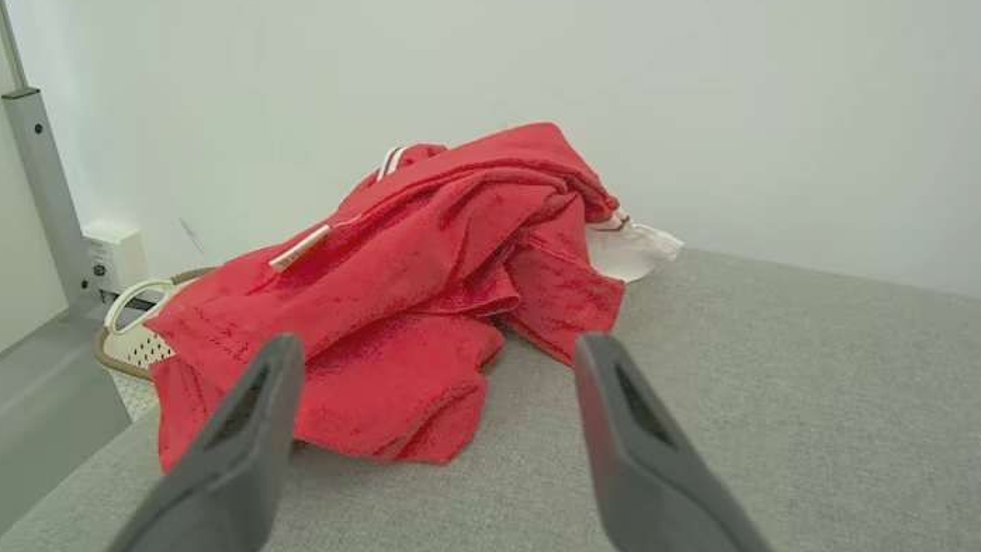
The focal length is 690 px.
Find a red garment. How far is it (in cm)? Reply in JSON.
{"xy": [444, 253], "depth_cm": 29.8}
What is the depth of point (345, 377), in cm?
27.8
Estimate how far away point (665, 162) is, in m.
0.625
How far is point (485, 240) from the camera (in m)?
0.315
